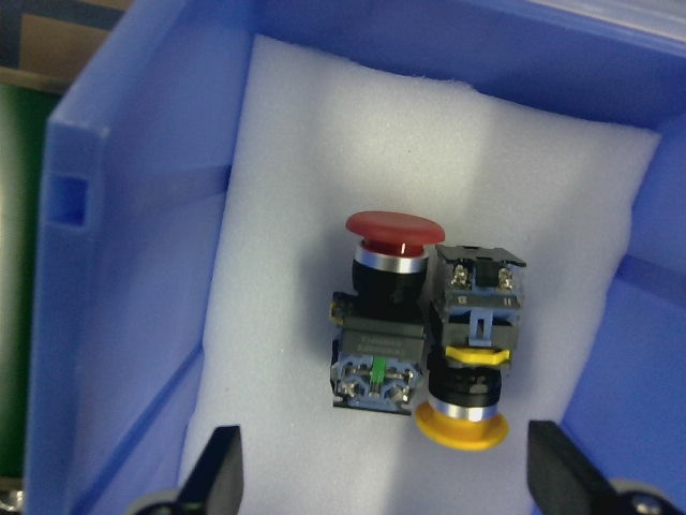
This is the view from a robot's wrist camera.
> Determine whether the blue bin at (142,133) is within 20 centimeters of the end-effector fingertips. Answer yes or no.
Yes.
